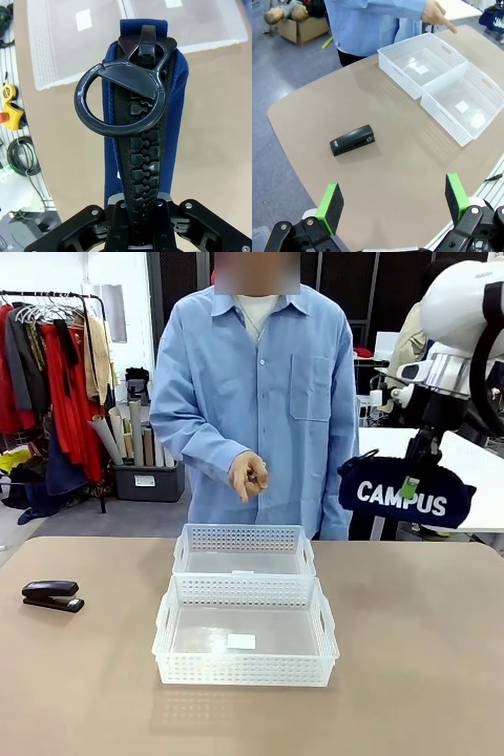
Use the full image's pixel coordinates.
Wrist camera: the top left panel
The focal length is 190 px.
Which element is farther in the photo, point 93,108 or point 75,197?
point 75,197

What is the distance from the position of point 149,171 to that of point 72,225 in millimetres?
51

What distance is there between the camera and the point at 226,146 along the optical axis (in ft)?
1.25

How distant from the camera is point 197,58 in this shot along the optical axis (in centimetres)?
36.7

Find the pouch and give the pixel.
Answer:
(178, 121)

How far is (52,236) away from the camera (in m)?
0.08

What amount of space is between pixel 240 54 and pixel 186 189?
1.092 feet

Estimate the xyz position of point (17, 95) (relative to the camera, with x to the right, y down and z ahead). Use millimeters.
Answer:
(-397, -111, 617)

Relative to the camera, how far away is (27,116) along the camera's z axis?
0.46 meters

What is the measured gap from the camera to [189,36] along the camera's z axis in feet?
1.18

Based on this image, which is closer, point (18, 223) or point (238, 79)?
point (238, 79)

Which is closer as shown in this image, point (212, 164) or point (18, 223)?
point (212, 164)

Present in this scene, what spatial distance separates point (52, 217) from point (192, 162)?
1464mm

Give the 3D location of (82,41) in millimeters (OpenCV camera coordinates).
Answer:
(-103, -195, 405)

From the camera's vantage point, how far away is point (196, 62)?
1.209ft

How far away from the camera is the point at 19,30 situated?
43.6 cm

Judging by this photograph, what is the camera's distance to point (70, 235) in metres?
0.08

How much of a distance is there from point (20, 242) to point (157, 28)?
6.205ft
